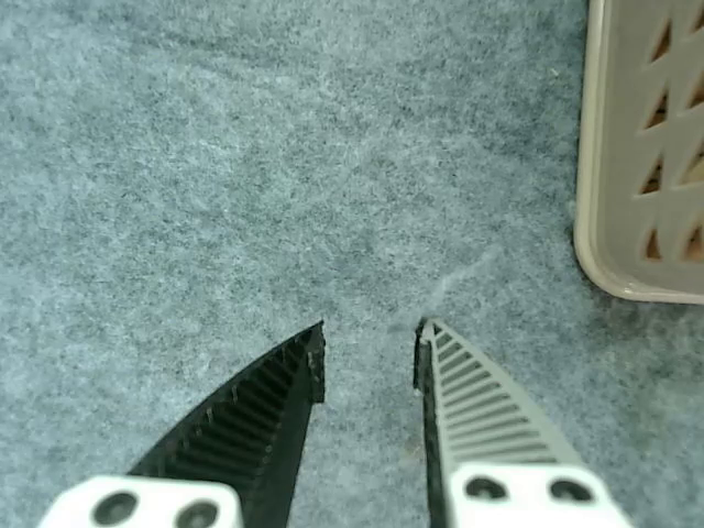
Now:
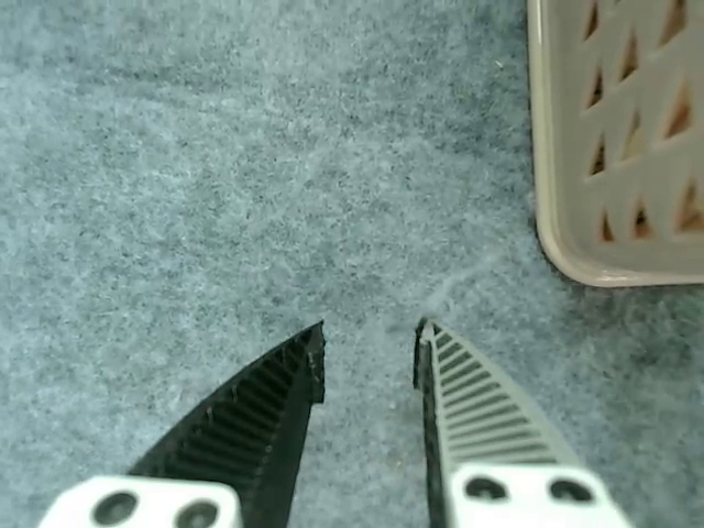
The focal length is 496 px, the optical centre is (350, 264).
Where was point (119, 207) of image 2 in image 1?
[164, 173]
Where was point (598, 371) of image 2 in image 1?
[615, 378]
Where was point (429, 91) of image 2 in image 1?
[484, 91]
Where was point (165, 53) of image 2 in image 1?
[224, 23]
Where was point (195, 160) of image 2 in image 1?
[244, 134]
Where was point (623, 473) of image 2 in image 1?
[628, 477]
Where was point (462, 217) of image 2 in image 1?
[502, 218]
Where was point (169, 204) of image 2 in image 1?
[215, 175]
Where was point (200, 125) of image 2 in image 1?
[253, 100]
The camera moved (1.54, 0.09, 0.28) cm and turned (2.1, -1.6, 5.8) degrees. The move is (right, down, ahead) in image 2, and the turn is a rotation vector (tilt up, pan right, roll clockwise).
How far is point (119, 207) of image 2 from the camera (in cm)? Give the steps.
Same point in image 1: (164, 173)
Lens distortion: small
With the camera's turn undone = (164, 173) rotated by (-2.1, 1.6, -5.8) degrees = (173, 211)
Shift in x = 173 − 119 = 54 px
Pixels from centre = 173 − 350 = -177 px
Depth = (focal length × move right − pixels from centre × move ahead) / shift = (496 × 1.54 − (-177) × 0.28) / 54 = (763.84 − (-49.56)) / 54 = 813.4 / 54 = 15.1 cm
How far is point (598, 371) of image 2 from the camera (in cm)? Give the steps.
Same point in image 1: (615, 378)
Lens distortion: small
With the camera's turn undone = (615, 378) rotated by (-2.1, 1.6, -5.8) degrees = (647, 370)
Shift in x = 647 − 598 = 49 px
Pixels from centre = 647 − 350 = 297 px
Depth = (focal length × move right − pixels from centre × move ahead) / shift = (496 × 1.54 − 297 × 0.28) / 49 = (763.84 − 83.16) / 49 = 680.68 / 49 = 13.9 cm
